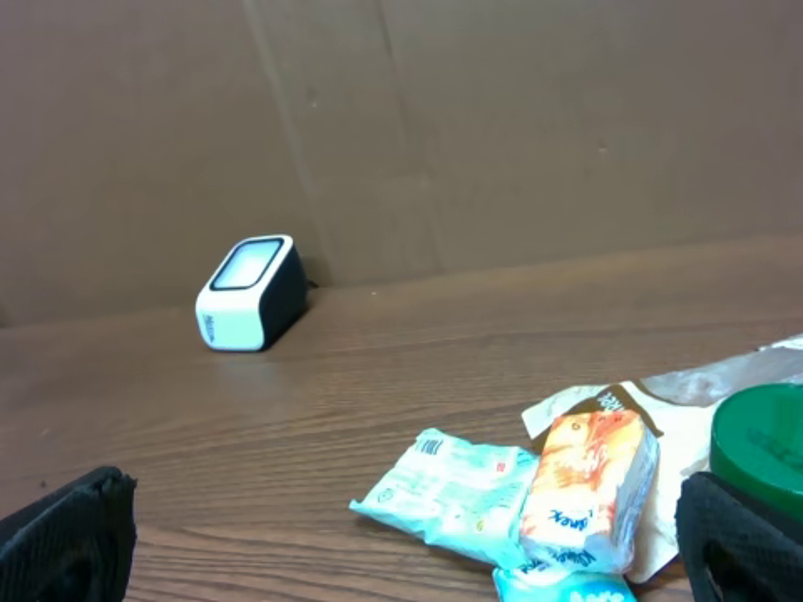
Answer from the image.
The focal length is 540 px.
the pale green packet seen at (x=447, y=495) lateral side	right
